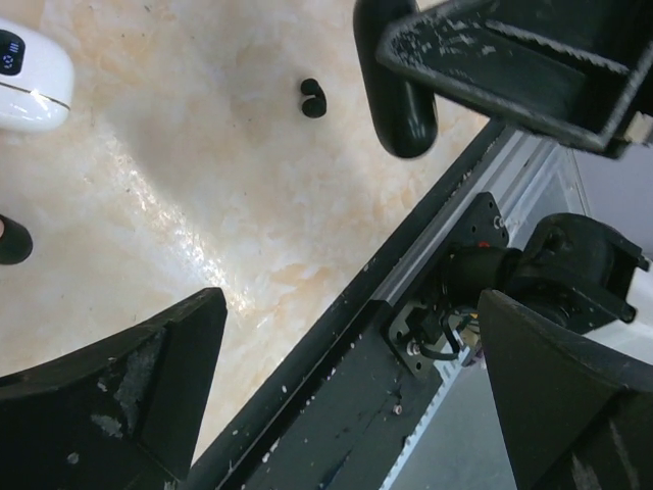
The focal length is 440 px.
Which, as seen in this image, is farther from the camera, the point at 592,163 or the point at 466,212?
the point at 592,163

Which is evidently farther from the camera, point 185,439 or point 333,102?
point 333,102

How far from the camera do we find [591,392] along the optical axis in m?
0.075

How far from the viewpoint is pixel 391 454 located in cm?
37.1

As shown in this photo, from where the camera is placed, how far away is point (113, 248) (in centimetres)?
24.0

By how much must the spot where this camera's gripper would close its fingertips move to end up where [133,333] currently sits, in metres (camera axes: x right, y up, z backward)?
(-0.052, -0.001, 0.044)

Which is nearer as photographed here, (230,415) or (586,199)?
(230,415)

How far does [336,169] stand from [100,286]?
0.177m

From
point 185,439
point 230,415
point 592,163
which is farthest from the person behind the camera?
point 592,163

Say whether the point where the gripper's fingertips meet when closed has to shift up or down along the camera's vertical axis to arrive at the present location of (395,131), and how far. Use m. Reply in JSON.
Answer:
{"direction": "up", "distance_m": 0.063}

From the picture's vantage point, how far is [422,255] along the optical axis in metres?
0.395

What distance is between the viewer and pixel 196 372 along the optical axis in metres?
0.124

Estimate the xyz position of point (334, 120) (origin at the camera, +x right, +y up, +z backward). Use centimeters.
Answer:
(0.6, 9.3, -33.1)

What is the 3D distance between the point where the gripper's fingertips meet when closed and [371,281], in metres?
0.222

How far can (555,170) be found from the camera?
55.6 centimetres

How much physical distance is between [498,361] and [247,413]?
0.717 ft

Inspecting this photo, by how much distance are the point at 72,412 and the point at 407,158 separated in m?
0.139

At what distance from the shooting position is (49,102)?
0.200 meters

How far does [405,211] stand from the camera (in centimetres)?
38.5

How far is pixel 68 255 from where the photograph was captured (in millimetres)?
227

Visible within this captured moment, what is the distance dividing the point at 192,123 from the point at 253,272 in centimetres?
9.9

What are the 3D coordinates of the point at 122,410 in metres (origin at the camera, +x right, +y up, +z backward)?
(-0.038, -0.031, -0.084)

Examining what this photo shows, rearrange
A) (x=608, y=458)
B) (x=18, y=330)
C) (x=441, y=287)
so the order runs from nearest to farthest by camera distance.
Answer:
1. (x=608, y=458)
2. (x=18, y=330)
3. (x=441, y=287)

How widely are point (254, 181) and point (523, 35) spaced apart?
189mm

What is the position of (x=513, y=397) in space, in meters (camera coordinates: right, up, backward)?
(0.047, -0.039, -0.109)

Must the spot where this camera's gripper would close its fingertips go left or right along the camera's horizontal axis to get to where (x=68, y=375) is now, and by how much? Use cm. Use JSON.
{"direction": "left", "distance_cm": 5.2}

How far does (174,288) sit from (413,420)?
0.246 m
